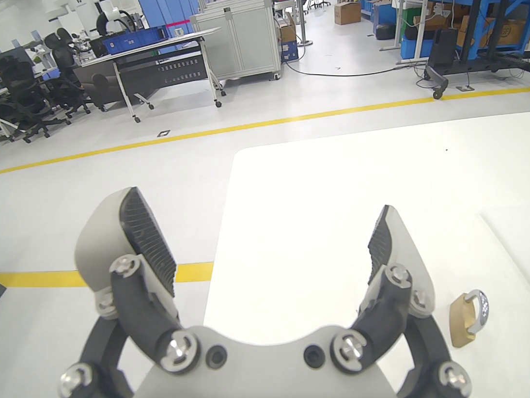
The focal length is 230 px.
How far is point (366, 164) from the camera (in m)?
0.420
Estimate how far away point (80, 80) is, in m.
2.798
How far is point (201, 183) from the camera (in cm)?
157.5
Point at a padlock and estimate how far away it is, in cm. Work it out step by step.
Pixel: (467, 318)
Edge pixels: (468, 293), (468, 343)
Size in pixels = 343 - 293 = 50 px
Real size ≈ 4.6 cm
Distance from the camera = focal length × real size / size in pixels = 230 × 4.6 / 50 = 21.2 cm
